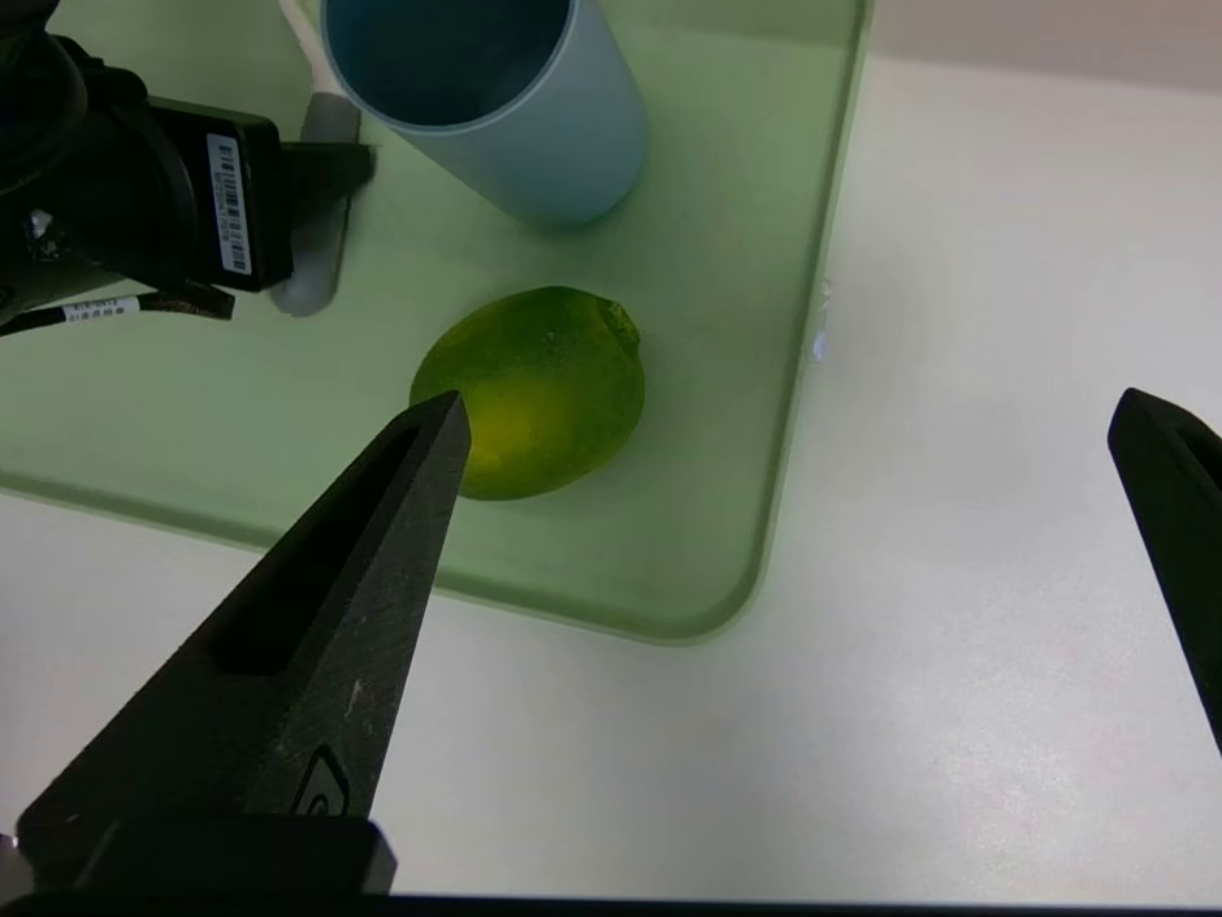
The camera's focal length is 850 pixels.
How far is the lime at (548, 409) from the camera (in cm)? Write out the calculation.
True span ≈ 6.2 cm
Edges: (492, 304), (583, 475)
Span in pixels = √((583 − 492)² + (475 − 304)²) = 194 px
Distance = focal length × true span / span in pixels = 850 × 6.2 / 194 = 27.2 cm
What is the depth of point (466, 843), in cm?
32.1
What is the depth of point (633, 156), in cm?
30.4
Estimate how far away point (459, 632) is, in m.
0.33
